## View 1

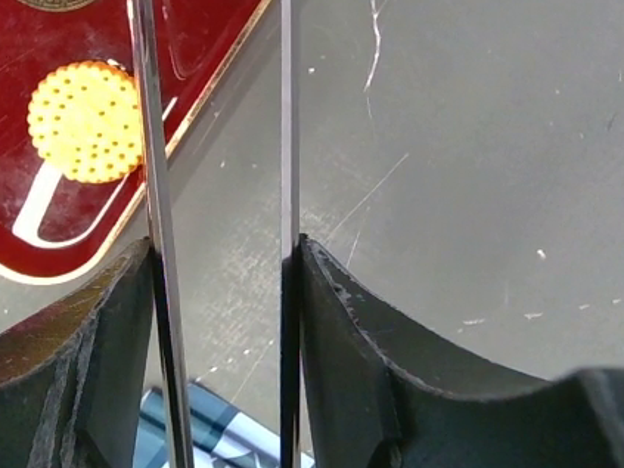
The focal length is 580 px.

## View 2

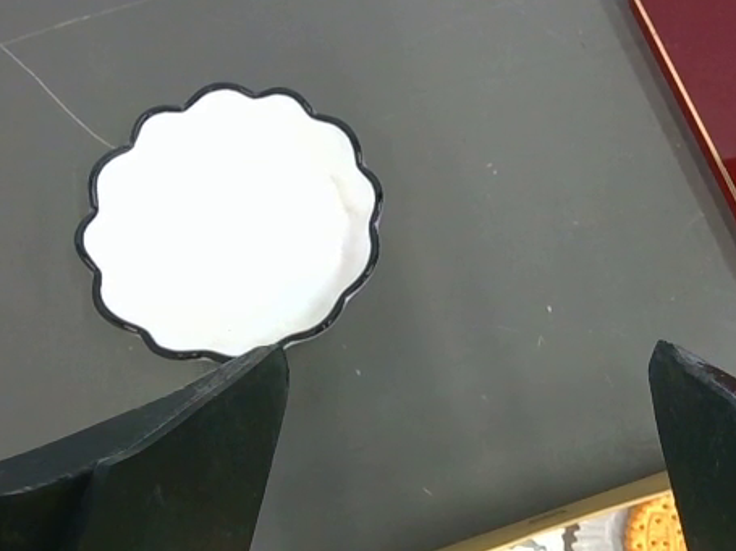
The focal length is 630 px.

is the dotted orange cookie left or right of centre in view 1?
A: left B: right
A: left
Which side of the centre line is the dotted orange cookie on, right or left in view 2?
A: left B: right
B: right
